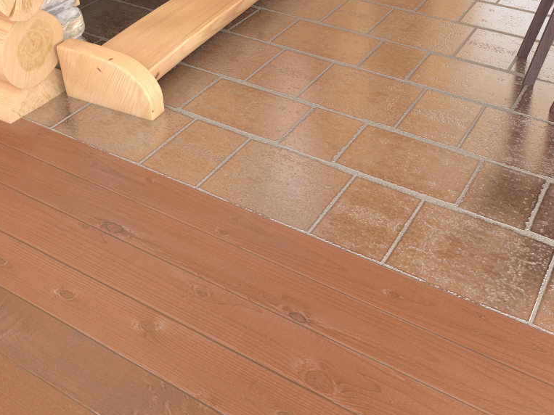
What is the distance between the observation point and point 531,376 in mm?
1946

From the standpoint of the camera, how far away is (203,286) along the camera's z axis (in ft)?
7.24

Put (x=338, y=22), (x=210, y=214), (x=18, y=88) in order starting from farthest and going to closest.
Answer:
1. (x=338, y=22)
2. (x=18, y=88)
3. (x=210, y=214)

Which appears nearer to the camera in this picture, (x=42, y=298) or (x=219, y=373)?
(x=219, y=373)

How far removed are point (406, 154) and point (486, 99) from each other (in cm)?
66

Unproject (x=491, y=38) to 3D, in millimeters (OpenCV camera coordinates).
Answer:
(1221, -967, 3640)

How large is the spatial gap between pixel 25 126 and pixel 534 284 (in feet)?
7.37

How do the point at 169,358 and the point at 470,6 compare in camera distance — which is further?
the point at 470,6

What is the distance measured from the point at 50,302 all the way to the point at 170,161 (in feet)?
2.75

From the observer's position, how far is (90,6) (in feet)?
12.9

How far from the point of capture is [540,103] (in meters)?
3.11

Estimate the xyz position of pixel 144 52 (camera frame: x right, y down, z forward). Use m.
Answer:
(-0.64, -0.75, 3.07)

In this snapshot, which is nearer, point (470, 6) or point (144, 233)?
point (144, 233)

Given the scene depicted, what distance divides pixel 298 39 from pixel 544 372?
2300mm

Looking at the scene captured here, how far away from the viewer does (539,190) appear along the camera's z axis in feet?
8.56

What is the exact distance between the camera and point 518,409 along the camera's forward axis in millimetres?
1864

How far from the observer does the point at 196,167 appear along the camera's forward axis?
271 centimetres

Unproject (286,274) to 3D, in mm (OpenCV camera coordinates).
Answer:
(33, 233, 2252)

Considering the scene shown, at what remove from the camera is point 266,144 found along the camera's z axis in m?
2.84

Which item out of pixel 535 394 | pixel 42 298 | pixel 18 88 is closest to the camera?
pixel 535 394

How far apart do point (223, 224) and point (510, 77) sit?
180cm

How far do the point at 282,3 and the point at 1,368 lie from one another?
2.82m

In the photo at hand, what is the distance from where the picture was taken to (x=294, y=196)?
8.43ft
